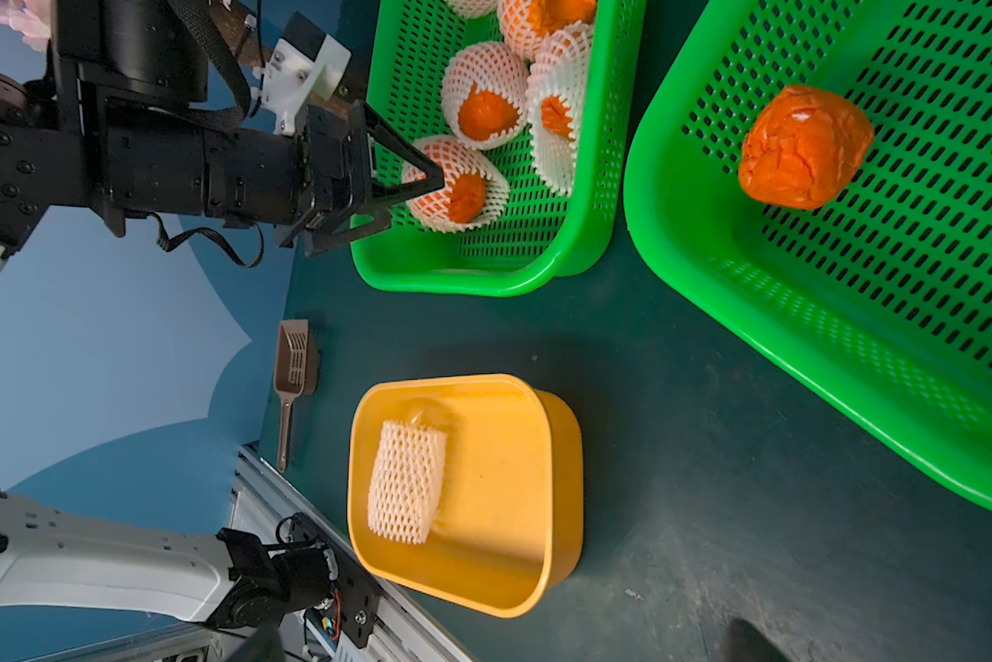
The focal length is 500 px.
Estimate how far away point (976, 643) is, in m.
0.245
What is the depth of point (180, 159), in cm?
29.0
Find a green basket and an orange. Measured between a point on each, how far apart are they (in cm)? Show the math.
Green basket: at (981, 302), depth ≈ 25.2 cm
Orange: at (812, 135), depth ≈ 25.4 cm
Offset in the image plane ≈ 11.6 cm
Depth offset = 25.4 − 25.2 = 0.2 cm
Total distance = √(offset in the image plane² + depth offset²) = √(11.6² + 0.2²) = 11.6 cm
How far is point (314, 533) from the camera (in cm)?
64.2
